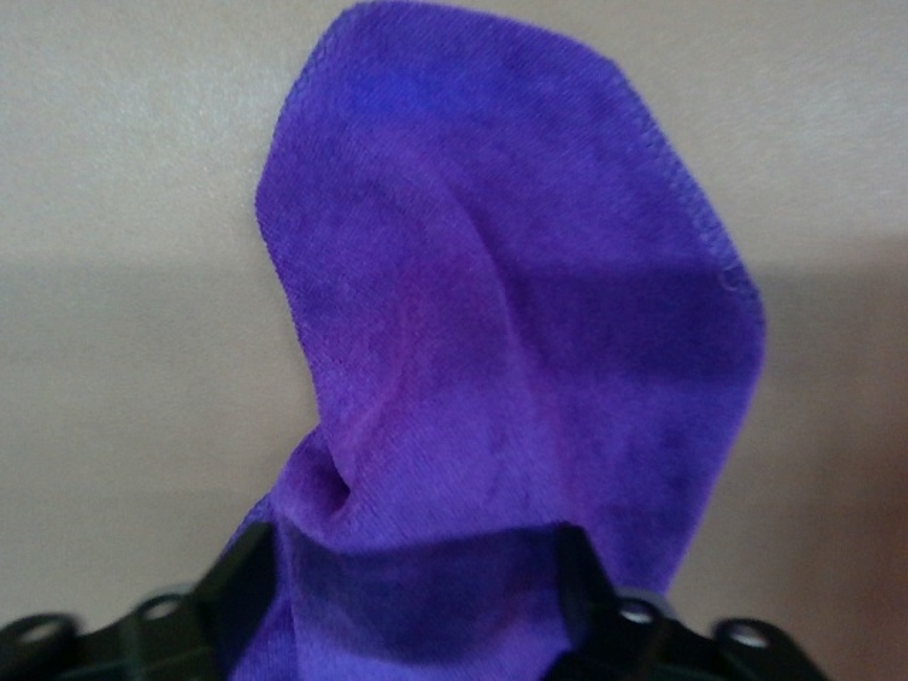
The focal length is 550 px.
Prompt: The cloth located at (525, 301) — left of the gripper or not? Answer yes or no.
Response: No

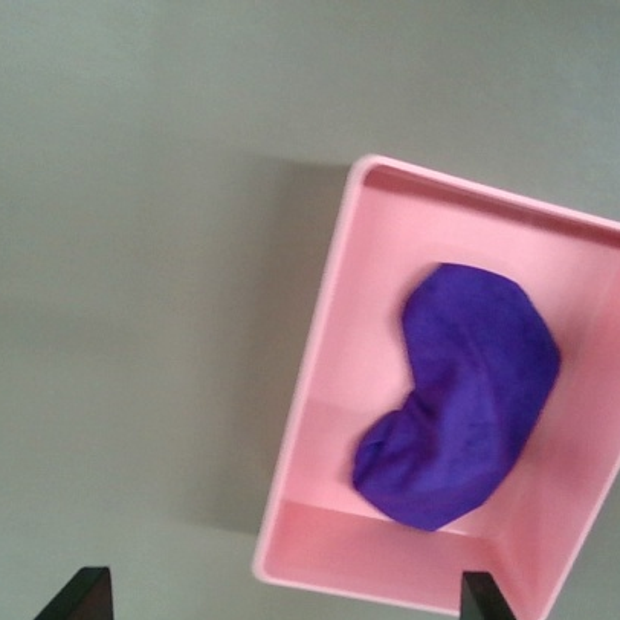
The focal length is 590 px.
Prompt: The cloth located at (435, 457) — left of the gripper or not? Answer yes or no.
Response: No

